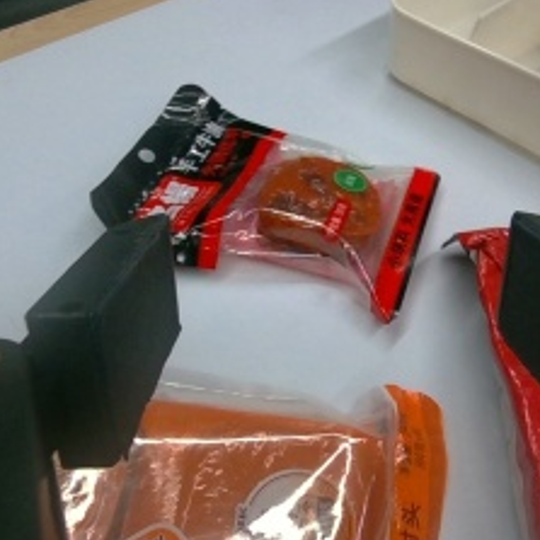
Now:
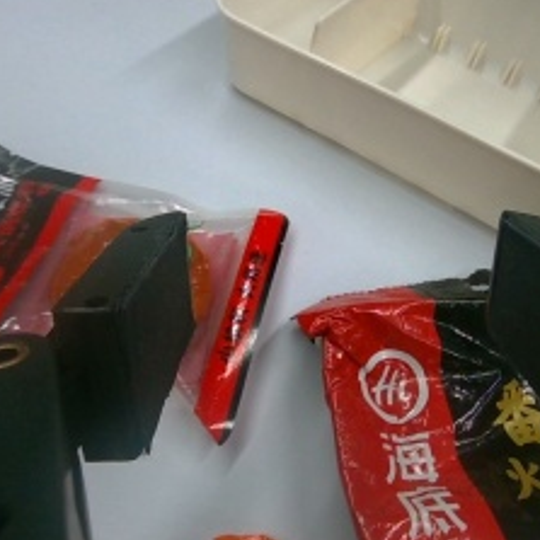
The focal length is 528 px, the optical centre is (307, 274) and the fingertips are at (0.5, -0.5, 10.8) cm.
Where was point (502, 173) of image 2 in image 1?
out of view
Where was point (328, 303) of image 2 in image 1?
[480, 230]
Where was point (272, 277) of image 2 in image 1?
[427, 215]
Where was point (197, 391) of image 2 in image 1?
[373, 281]
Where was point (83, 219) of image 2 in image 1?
[278, 156]
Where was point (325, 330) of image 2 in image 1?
[481, 243]
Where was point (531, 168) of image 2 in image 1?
out of view
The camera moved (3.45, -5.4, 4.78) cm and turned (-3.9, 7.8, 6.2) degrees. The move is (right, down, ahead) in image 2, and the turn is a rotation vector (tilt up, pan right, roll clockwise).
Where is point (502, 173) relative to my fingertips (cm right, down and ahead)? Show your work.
Match in image 1: out of view, so can't triangulate
Depth by eye ≈ 22.5 cm
Right of the camera = (x - centre x) · depth / focal length = (502 - 307) · 22.5 / 528 = 8.3 cm
Down from the camera = (y - centre y) · depth / focal length = (173 - 274) · 22.5 / 528 = -4.3 cm
From the fingertips = (right, down, depth) - fingertips = (8.3, -4.3, 22.5) - (0.5, -0.5, 10.8) = (7.8, -3.8, 11.7) cm
Between the fingers? no
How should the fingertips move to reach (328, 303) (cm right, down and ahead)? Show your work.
Match in image 1: (480, 230)
Lens distortion: small
Corrected for the turn = (480, 230) rotated by (3.9, -7.8, -6.2) degrees = (397, 181)
Parallax in y = 181 - 303 = -122 px
Pixels from centre = 181 - 274 = -93 px
Depth = (focal length · move down - pixels from centre · move ahead) / parallax = (528 · (-5.4) - (-93) · 4.78) / (-122) = (-2851.2 - (-444.54)) / (-122) = -2406.66 / (-122) = 19.7 cm
Right of the camera = (x - centre x) · depth / focal length = (328 - 307) · 19.7 / 528 = 0.8 cm
Down from the camera = (y - centre y) · depth / focal length = (303 - 274) · 19.7 / 528 = 1.1 cm
From the fingertips = (right, down, depth) - fingertips = (0.8, 1.1, 19.7) - (0.5, -0.5, 10.8) = (0.3, 1.6, 8.9) cm
Between the fingers? no
